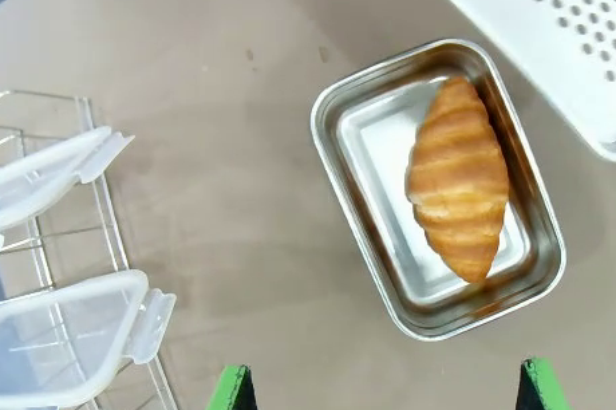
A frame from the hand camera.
> Work out how far the croissant is from the camera's viewpoint.
[1] 0.644 m [2] 1.306 m [3] 2.649 m [4] 0.318 m
[4]
> Hey, how wide's the croissant?
[1] 0.069 m [2] 0.045 m [3] 0.029 m [4] 0.019 m
[1]
> Length of the croissant (longest side)?
[1] 0.118 m [2] 0.204 m
[1]
